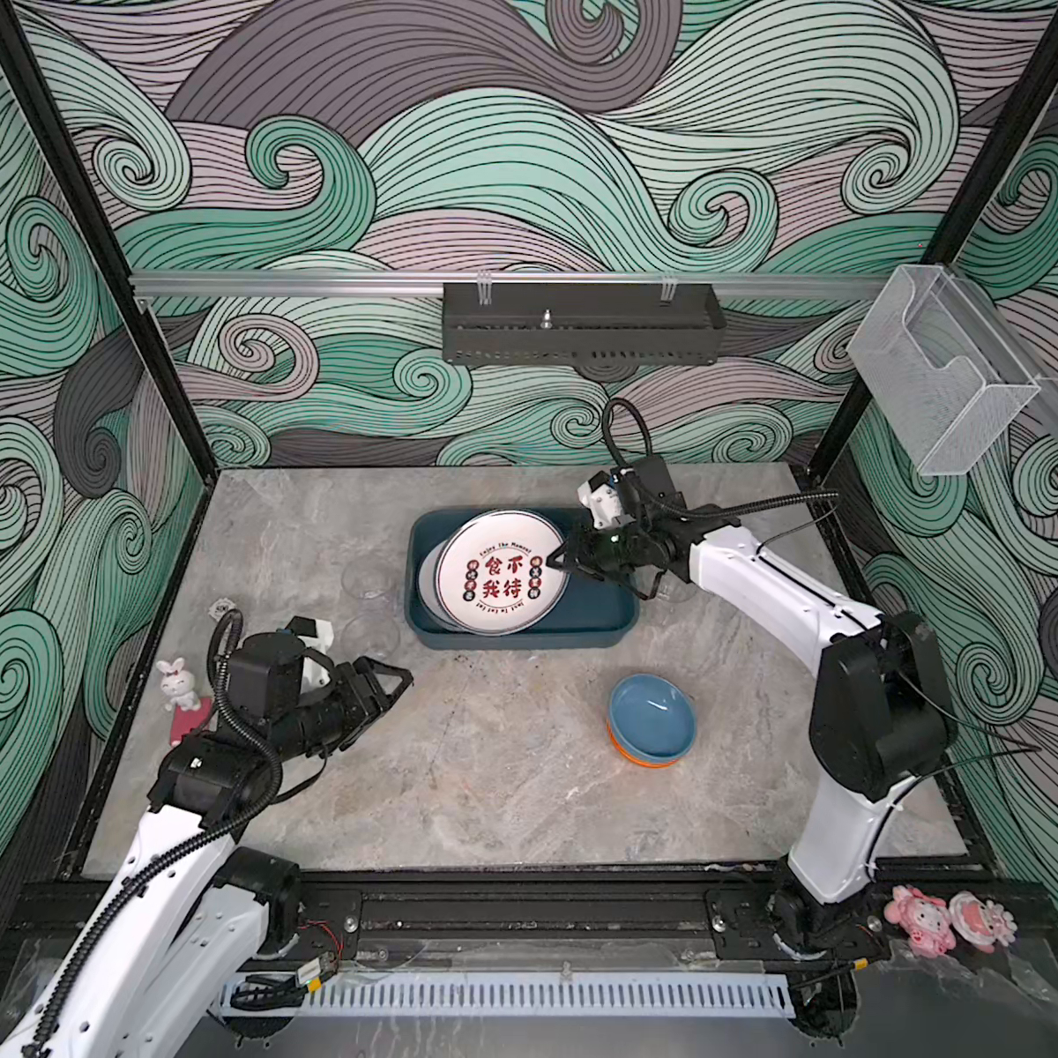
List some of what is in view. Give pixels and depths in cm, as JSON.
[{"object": "pink white plush toy", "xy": [985, 925], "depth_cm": 72.2}, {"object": "clear cup", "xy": [366, 580], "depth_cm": 106.0}, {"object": "white slotted cable duct", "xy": [671, 994], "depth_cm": 70.9}, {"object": "blue bowl on stack", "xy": [651, 717], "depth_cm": 86.0}, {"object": "white rabbit figurine", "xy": [176, 689], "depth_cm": 86.8}, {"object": "orange bowl under stack", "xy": [652, 765], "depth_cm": 83.5}]
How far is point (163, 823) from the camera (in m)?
0.498
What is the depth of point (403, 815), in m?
0.832
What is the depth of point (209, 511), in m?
1.190
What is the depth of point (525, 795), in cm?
85.4
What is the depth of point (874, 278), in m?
0.982
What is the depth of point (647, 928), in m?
0.757
